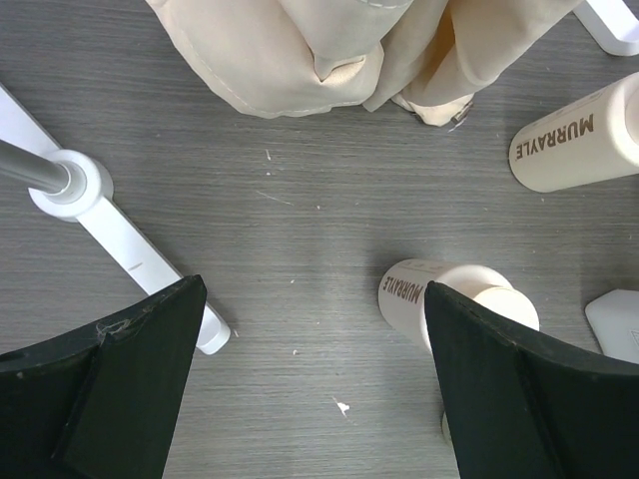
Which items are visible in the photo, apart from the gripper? Beige cloth, cream cylindrical containers, white stand base with a metal pole, white objects at the right edge
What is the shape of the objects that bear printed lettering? Cylindrical
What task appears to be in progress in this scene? Unclear; possibly picking up a cream container
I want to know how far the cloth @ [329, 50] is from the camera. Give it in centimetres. 10.2 centimetres
